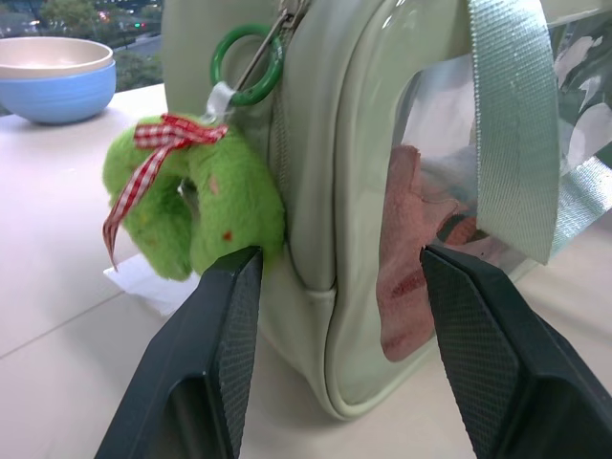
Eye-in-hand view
Q1. Which has the larger depth value, the surface at [272, 20] or the surface at [164, 341]?
(A) the surface at [164, 341] (B) the surface at [272, 20]
A1. B

Q2. How much farther away does the surface at [98, 424] sit than the surface at [211, 226]?
(A) 42 millimetres (B) 82 millimetres
A2. A

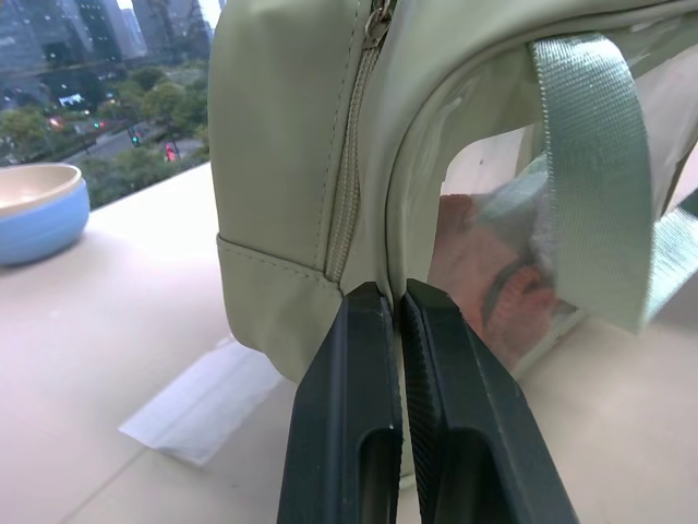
Q3. Which has the larger depth value, the surface at [589, 228] or the white slip at [202, 397]?
(A) the white slip at [202, 397] (B) the surface at [589, 228]
A3. A

Q4. How much farther away does the surface at [274, 88] sit than the surface at [632, 171]?
(A) 22 millimetres (B) 14 millimetres (C) 33 millimetres
A4. C

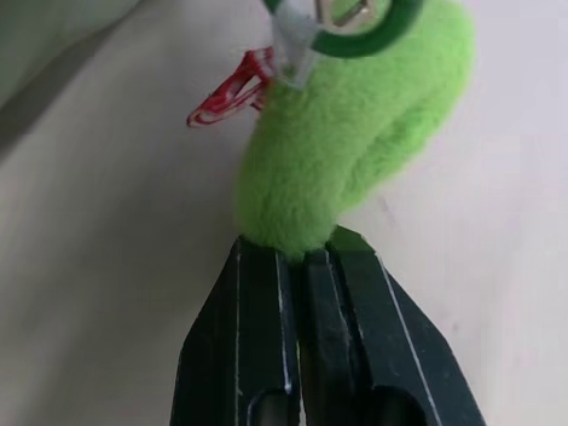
Q5. Which has the larger depth value, the surface at [30, 121] or the green plush keychain at [352, 133]?
(A) the surface at [30, 121] (B) the green plush keychain at [352, 133]
A5. A

